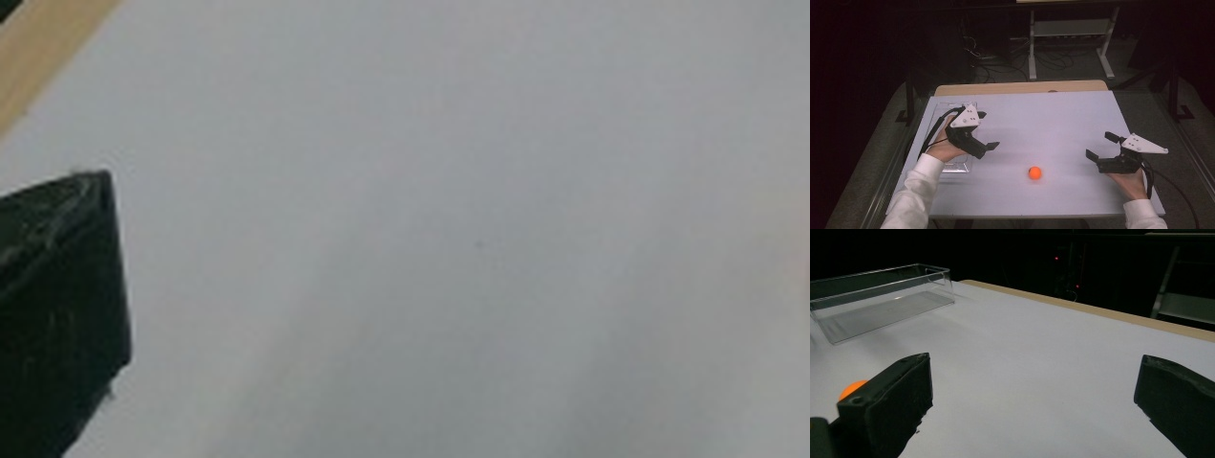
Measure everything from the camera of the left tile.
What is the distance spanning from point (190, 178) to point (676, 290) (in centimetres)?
20.8

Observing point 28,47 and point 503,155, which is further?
point 28,47

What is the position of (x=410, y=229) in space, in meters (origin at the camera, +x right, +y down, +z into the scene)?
(0.003, -0.001, 0.323)

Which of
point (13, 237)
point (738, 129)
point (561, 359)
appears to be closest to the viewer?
point (13, 237)

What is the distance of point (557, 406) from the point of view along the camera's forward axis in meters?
0.272

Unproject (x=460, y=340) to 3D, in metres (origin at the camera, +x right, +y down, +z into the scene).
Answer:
(0.020, 0.038, 0.293)

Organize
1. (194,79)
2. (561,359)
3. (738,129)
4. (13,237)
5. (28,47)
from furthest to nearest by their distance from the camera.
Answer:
(28,47) > (194,79) > (738,129) > (561,359) > (13,237)

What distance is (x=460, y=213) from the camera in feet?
1.049

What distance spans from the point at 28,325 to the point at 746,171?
27.3 cm

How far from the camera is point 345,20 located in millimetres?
393

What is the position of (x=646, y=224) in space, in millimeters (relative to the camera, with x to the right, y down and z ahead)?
(86, -2, 295)

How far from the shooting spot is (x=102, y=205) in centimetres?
8.1

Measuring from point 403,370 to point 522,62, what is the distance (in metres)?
0.141

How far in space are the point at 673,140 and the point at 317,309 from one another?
0.483 feet

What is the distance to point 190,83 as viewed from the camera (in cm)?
40.1

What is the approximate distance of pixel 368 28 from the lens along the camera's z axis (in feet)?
1.268

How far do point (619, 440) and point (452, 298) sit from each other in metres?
0.076

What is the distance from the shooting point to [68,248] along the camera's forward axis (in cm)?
7.5

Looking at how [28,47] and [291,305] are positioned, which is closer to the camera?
[291,305]

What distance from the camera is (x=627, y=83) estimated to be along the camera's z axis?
329mm

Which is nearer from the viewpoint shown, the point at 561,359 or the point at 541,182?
the point at 561,359

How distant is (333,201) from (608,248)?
111 millimetres

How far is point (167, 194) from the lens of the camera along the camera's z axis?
366 millimetres
